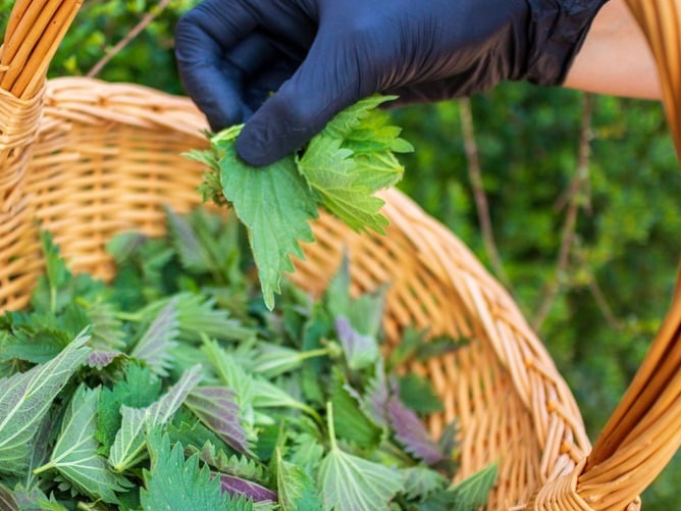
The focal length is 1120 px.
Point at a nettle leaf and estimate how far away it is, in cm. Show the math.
Location: (269, 210)
Endpoints: (239, 126), (273, 306)
Span in the image = sqrt((273 - 239)^2 + (306 - 126)^2) = 183 px
Physical span: about 7.8 cm
Depth = focal length * physical span / span in the image = 1120 * 7.8 / 183 = 47.7 cm
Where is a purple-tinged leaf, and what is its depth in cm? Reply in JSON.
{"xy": [14, 410], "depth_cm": 45.2}
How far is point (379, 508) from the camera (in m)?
0.503
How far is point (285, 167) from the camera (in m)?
0.494
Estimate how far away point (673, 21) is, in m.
0.354
